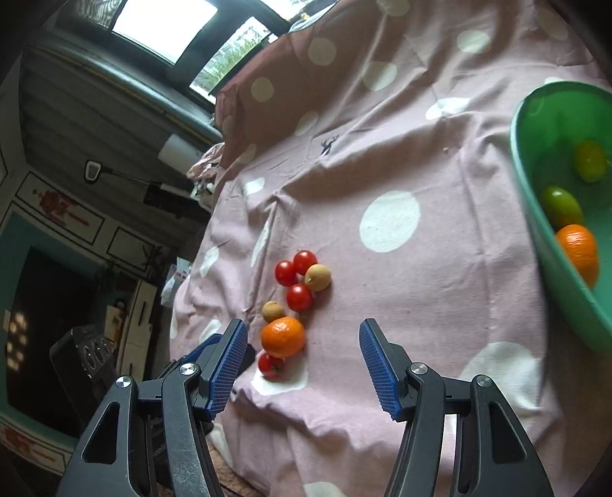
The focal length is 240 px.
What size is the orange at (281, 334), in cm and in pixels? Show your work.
True span ≈ 3.6 cm
Edge pixels: (274, 320), (292, 354)
Span in pixels = sqrt((292 - 274)^2 + (354 - 320)^2) = 38 px
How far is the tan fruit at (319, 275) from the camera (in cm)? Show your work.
True span ≈ 2.7 cm
Edge pixels: (307, 287), (327, 268)
Span in pixels = sqrt((327 - 307)^2 + (287 - 268)^2) = 28 px
Distance from the camera = focal length * true span / span in pixels = 240 * 2.7 / 28 = 23.1 cm
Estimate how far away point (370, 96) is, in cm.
31.2
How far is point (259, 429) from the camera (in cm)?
20.1
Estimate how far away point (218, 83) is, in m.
0.984
